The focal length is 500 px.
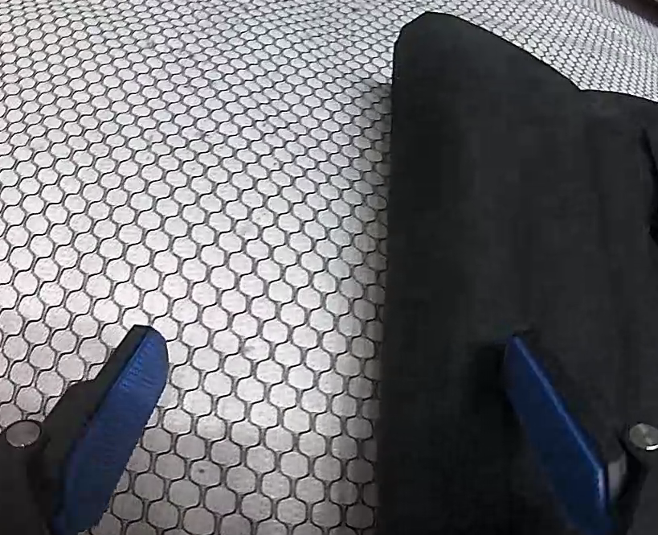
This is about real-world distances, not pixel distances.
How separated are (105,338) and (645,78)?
2.106 ft

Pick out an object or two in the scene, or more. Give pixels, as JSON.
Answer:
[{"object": "honeycomb-patterned mattress", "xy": [67, 112]}, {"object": "black pants", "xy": [517, 208]}]

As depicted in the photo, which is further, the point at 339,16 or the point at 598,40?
the point at 598,40

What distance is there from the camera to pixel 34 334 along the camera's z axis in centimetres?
18.9

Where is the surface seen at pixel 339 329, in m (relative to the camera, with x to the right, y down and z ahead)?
(0.005, 0.029, 0.233)

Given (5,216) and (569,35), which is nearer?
(5,216)

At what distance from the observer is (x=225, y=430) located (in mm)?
197

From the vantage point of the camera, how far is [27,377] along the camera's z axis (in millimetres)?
180

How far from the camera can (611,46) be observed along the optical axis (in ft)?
1.739

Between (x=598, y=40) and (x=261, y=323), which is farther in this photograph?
(x=598, y=40)

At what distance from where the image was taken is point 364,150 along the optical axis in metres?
0.297

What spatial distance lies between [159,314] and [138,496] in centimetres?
7.9

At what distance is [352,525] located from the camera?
0.626 feet

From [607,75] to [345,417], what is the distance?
49.0 centimetres

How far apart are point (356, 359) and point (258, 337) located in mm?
45

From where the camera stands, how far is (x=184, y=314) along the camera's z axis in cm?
21.4

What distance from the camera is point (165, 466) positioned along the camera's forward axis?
0.183 metres

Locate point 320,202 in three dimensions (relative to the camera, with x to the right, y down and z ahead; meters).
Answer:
(-0.004, -0.035, 0.267)
